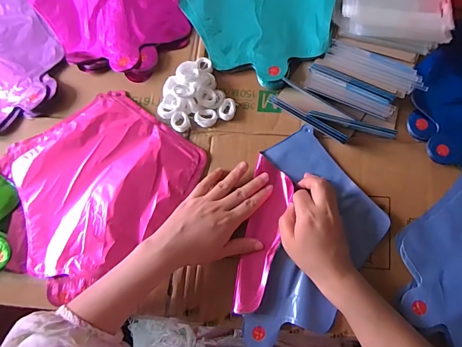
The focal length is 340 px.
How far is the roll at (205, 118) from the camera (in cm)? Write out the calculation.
Opposite edges: (193, 117), (218, 117)
True size ≈ 3.3 cm
Apparent size = 218 − 193 = 25 px
Depth = focal length × true size / apparent size = 340 × 3.3 / 25 = 44.9 cm
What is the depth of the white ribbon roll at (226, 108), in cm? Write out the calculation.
Opposite edges: (226, 97), (226, 121)
True size ≈ 3.1 cm
Apparent size = 121 − 97 = 24 px
Depth = focal length × true size / apparent size = 340 × 3.1 / 24 = 43.9 cm
